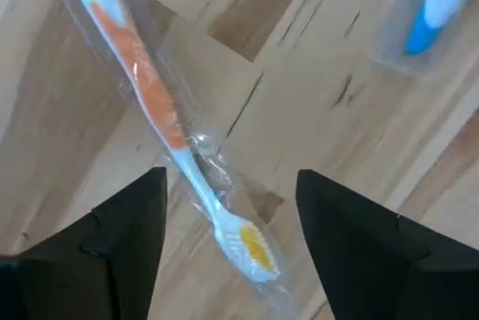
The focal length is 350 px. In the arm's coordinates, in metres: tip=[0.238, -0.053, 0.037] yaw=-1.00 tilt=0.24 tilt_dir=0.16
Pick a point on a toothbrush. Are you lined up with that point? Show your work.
Toothbrush: pixel (441, 2)
Where the gripper would land: (215, 162)
Offset right in the image ≈ 0.082 m
Offset up in the image ≈ 0.060 m
Image right, in the arm's axes = (cos(yaw), sin(yaw)) = (cos(-1.00), sin(-1.00)) = (0.540, -0.841)
Image up, in the arm's axes = (-sin(yaw), cos(yaw)) = (0.841, 0.540)
Move = offset right × image right + offset up × image up = 0.082 × (0.540, -0.841) + 0.060 × (0.841, 0.540) = (0.095, -0.037) m
New position = tip + move = (0.238, -0.053) + (0.095, -0.037) = (0.333, -0.090) m
Distance to move = √(0.095² + (-0.037)²) = 0.102 m
Lined up (within 0.02 m)? 0.102 ≥ 0.02, so no
